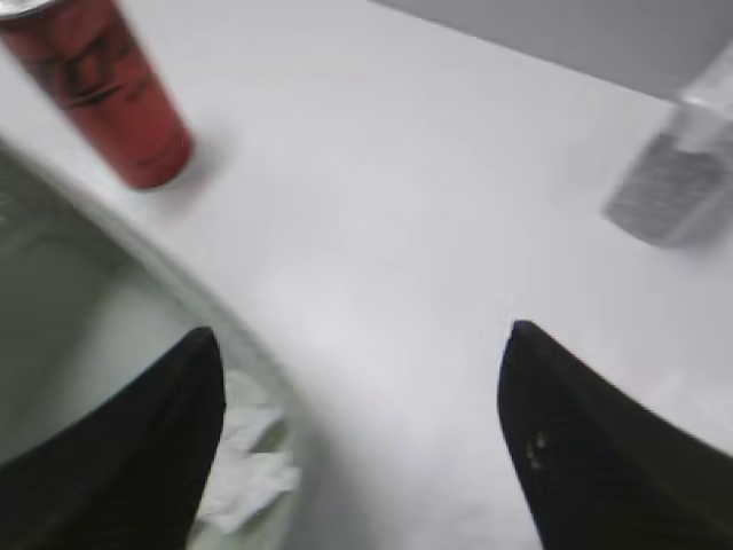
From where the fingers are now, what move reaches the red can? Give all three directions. Left: 11.1 cm, up: 3.4 cm, forward: 16.8 cm
